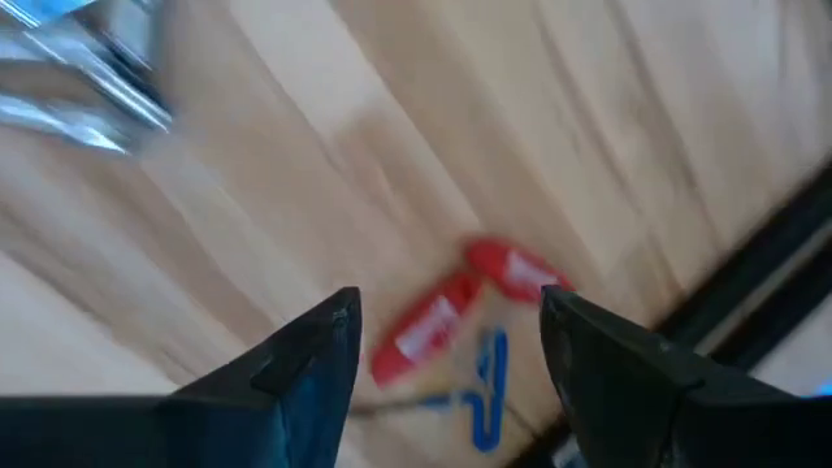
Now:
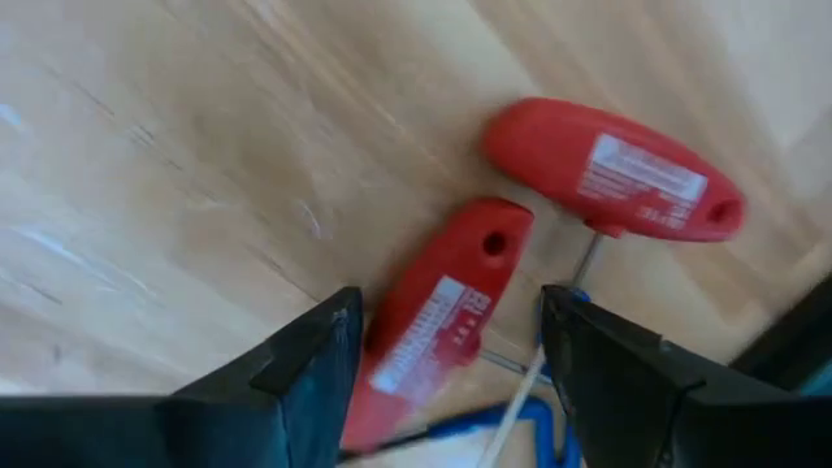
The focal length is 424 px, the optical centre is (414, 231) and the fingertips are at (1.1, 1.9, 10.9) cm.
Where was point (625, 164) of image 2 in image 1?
[522, 269]
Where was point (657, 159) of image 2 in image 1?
[535, 268]
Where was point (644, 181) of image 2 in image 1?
[529, 277]
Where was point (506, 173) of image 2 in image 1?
[473, 268]
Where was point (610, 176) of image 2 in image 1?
[516, 274]
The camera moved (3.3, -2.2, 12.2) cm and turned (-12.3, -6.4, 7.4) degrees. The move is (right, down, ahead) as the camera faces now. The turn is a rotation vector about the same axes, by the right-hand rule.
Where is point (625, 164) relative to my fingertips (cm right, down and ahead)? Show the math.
In image 1: (522, 269)
Lens distortion: small
With the camera's turn undone = (522, 269) rotated by (12.3, 6.4, -7.4) degrees = (573, 159)
Parallax in x = 573 - 625 = -52 px
Pixels from centre = 573 - 414 = 159 px
Depth = (focal length * move right - pixels from centre * move ahead) / parallax = (424 * 3.3 - 159 * 12.2) / (-52) = (1399.2 - 1939.8) / (-52) = -540.6 / (-52) = 10.4 cm
Right of the camera = (x - centre x) * depth / focal length = (625 - 414) * 10.4 / 424 = 5.2 cm
Down from the camera = (y - centre y) * depth / focal length = (164 - 231) * 10.4 / 424 = -1.6 cm
Offset = (right, down, depth) - fingertips = (5.2, -1.6, 10.4) - (1.1, 1.9, 10.9) = (4.1, -3.5, -0.5) cm
Between the fingers? no
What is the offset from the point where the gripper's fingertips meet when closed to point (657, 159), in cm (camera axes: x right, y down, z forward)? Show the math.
In image 1: (535, 268)
Lens distortion: small
With the camera's turn undone = (535, 268) rotated by (12.3, 6.4, -7.4) degrees = (587, 156)
Parallax in x = 587 - 657 = -70 px
Pixels from centre = 587 - 414 = 173 px
Depth = (focal length * move right - pixels from centre * move ahead) / parallax = (424 * 3.3 - 173 * 12.2) / (-70) = (1399.2 - 2110.6) / (-70) = -711.4 / (-70) = 10.2 cm
Right of the camera = (x - centre x) * depth / focal length = (657 - 414) * 10.2 / 424 = 5.8 cm
Down from the camera = (y - centre y) * depth / focal length = (159 - 231) * 10.2 / 424 = -1.7 cm
Offset = (right, down, depth) - fingertips = (5.8, -1.7, 10.2) - (1.1, 1.9, 10.9) = (4.7, -3.6, -0.7) cm
Between the fingers? no
